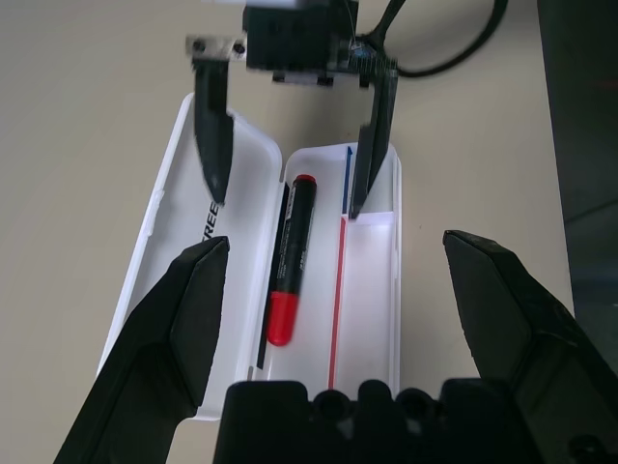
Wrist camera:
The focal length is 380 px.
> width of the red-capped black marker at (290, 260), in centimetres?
1.7
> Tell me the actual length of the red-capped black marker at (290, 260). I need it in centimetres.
12.4
